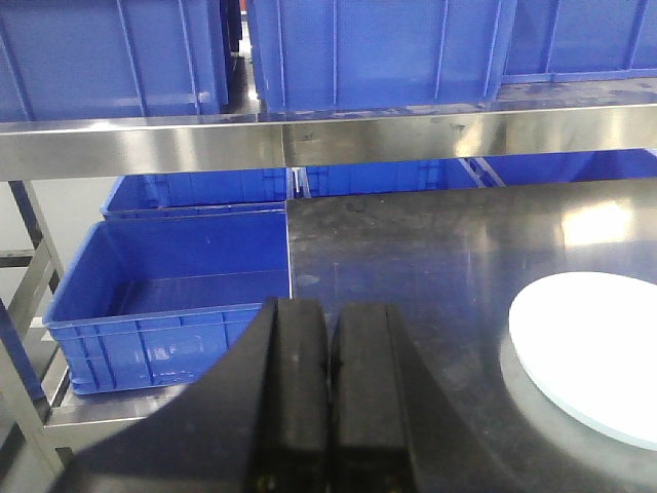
Q: Of the spot at pixel [406, 350] and the table at [411, 248], which sits deeper in the scene?
A: table at [411, 248]
Q: Along the viewing direction, how far away is the spot at pixel [395, 400] in inches? Digits only.
A: 3
Q: Let me check the distance from the shelf at [309, 139] to the table at [411, 248]. Report lengths in inches. Digits only.
A: 7
Q: I'd like the distance from the camera to the shelf at [309, 139]. Report lengths in inches. Digits only.
A: 24
Q: What is the direct line distance between the spot at pixel [484, 450] and the spot at pixel [527, 397] in inches? Digits only.
A: 14
Q: How much distance separates the camera from the spot at pixel [527, 397] in inches? Digits only.
A: 15
Q: distance from the spot at pixel [332, 210] to the spot at pixel [255, 298] in inches? Digits only.
A: 22
